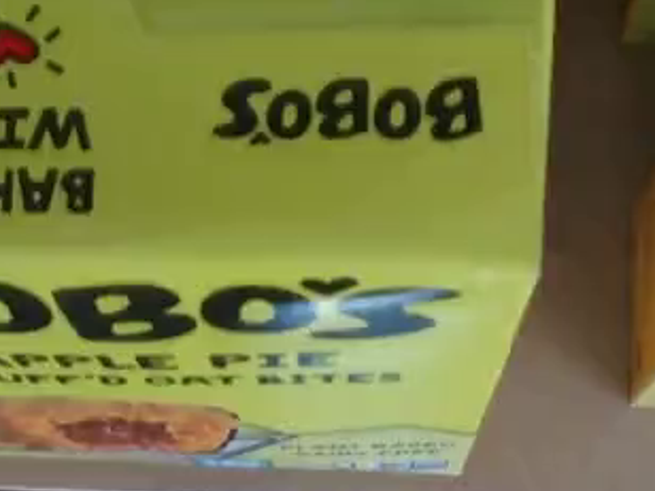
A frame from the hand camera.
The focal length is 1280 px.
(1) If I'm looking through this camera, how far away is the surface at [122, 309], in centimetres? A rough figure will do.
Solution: 20cm
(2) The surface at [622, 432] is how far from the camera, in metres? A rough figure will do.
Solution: 0.32m
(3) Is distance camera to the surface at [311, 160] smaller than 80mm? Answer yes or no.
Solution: no
